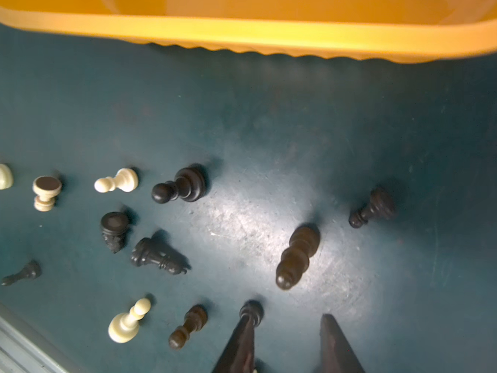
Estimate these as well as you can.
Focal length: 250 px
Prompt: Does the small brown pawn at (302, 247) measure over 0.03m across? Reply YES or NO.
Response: NO

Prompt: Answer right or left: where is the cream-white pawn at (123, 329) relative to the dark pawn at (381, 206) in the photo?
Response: Left

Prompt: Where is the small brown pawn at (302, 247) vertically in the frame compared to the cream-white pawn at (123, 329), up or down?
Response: Up

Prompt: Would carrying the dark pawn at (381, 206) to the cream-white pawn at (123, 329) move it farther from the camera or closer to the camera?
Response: Farther

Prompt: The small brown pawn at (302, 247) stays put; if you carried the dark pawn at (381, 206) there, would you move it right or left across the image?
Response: Left

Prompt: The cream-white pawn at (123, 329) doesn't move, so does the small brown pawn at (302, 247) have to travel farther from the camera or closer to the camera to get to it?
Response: Farther

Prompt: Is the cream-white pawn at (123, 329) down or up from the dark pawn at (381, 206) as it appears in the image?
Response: Down

